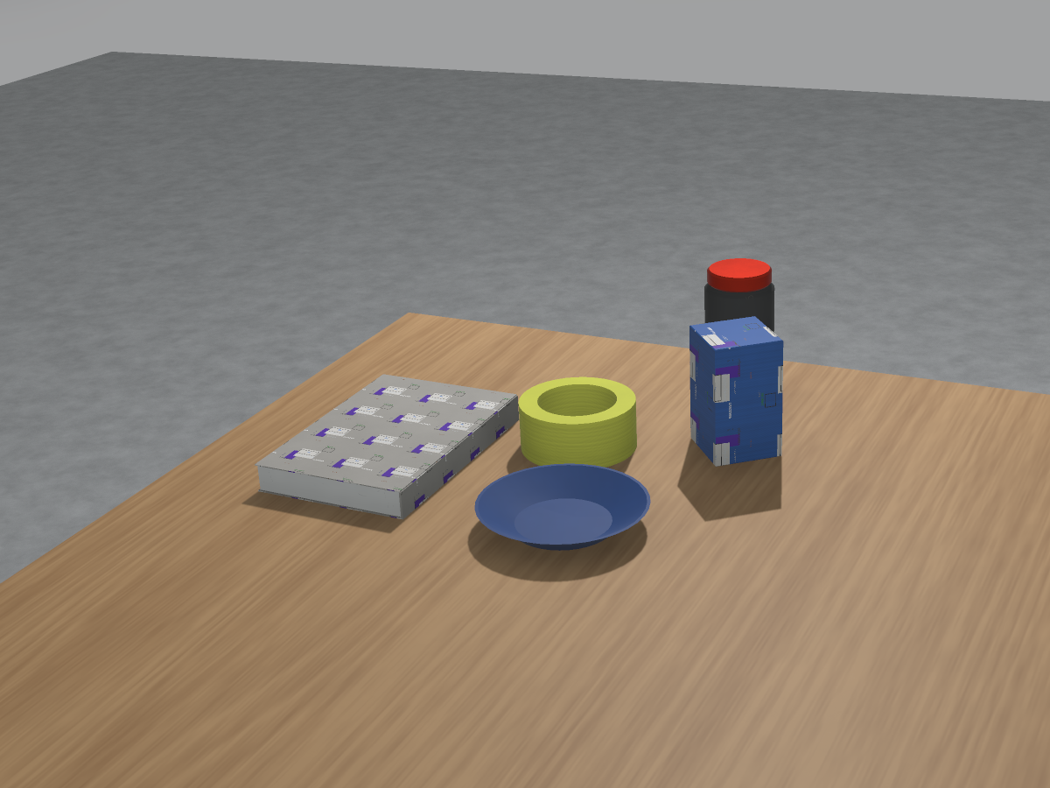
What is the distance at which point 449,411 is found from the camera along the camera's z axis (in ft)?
5.129

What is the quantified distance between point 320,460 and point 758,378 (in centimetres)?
40.8

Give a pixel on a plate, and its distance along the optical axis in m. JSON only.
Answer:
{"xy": [563, 505], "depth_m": 1.418}

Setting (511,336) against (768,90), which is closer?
(511,336)

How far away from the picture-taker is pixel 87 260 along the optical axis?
14.900 feet

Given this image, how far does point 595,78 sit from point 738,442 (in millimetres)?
5094

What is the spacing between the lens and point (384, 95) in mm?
6305

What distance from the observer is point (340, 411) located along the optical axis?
157.7 centimetres

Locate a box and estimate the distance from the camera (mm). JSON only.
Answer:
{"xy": [736, 390], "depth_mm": 1458}

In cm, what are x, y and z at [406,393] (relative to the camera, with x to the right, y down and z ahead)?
(-11.9, 0.0, 160.9)

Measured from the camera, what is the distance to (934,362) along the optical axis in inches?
139.58

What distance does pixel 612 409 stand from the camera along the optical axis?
1497 millimetres

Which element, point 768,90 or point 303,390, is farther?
point 768,90

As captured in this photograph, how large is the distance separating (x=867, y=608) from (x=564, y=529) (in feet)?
0.896

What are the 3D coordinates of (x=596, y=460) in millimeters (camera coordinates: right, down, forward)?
(66, 62, 1488)

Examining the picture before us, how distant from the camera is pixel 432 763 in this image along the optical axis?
108.7cm

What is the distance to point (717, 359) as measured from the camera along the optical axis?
1.441 meters

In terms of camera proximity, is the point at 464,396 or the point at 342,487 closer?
the point at 342,487

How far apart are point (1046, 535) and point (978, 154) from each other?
3.980 m
